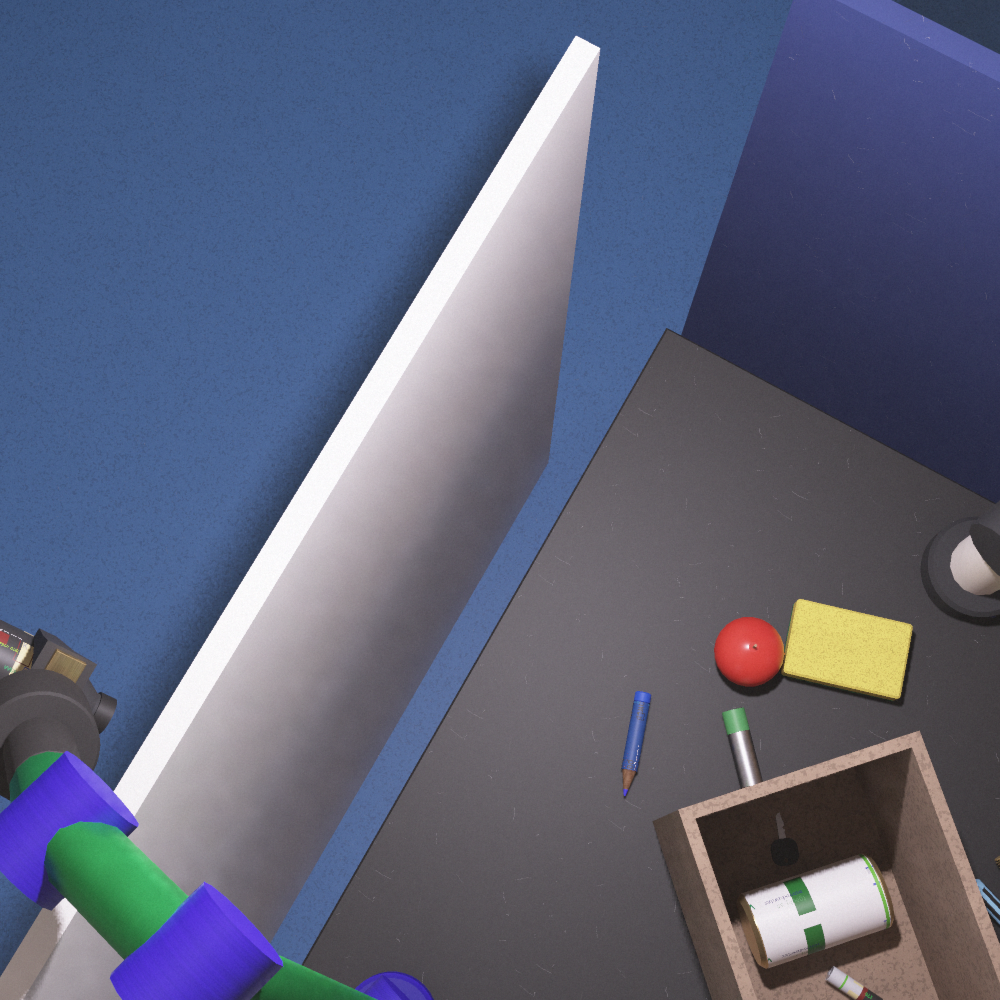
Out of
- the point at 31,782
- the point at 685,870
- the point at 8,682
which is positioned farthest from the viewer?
the point at 685,870

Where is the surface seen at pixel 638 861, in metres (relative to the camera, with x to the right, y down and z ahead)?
(0.124, 0.324, 1.508)

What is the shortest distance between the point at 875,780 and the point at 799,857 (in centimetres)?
10.6

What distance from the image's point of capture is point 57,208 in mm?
2473

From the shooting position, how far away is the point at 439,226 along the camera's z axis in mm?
2468

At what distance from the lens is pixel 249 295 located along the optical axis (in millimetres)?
2443

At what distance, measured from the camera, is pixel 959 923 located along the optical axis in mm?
1335

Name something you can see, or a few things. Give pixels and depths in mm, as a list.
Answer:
- battery (849, 985): 1468 mm
- sponge (846, 650): 1526 mm

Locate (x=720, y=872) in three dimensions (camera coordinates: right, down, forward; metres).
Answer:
(0.197, 0.333, 1.503)

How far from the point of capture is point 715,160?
2493mm

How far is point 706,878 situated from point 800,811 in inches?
9.93

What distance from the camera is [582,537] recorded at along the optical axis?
1.576 metres

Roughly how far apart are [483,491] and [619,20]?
3.260 ft

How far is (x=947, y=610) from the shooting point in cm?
154.6

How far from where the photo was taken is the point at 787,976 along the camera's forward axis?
4.866 ft

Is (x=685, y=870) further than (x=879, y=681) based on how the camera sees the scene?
No

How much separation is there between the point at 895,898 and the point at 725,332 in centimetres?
71.6

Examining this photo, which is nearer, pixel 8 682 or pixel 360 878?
pixel 8 682
